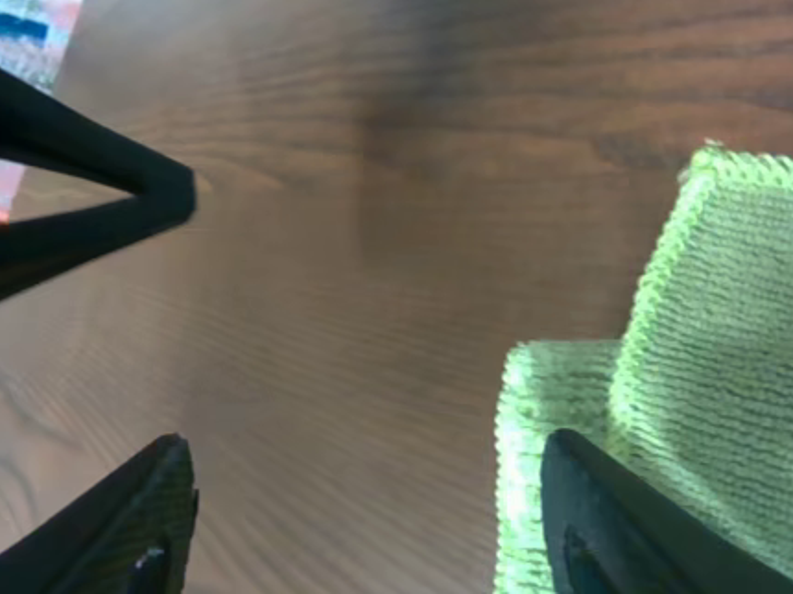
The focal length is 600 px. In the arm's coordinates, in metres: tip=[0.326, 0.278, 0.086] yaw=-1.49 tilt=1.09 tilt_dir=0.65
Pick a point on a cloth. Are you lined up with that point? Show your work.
Cloth: pixel (751, 439)
Where the gripper would land if lowered straight down: (619, 497)
Error right in the image ≈ 0.040 m
Error up in the image ≈ 0.009 m
Image right, in the arm's axes = (cos(yaw), sin(yaw)) = (cos(-1.49), sin(-1.49)) = (0.081, -0.997)
Image up, in the arm's axes = (-sin(yaw), cos(yaw)) = (0.997, 0.081)
Move = error right × image right + error up × image up = 0.040 × (0.081, -0.997) + 0.009 × (0.997, 0.081) = (0.012, -0.039) m
New position = tip + move = (0.326, 0.278) + (0.012, -0.039) = (0.338, 0.239) m
Length of the move = √(0.012² + (-0.039)²) = 0.041 m
Lined up (within 0.02 m)? 0.041 ≥ 0.02, so no
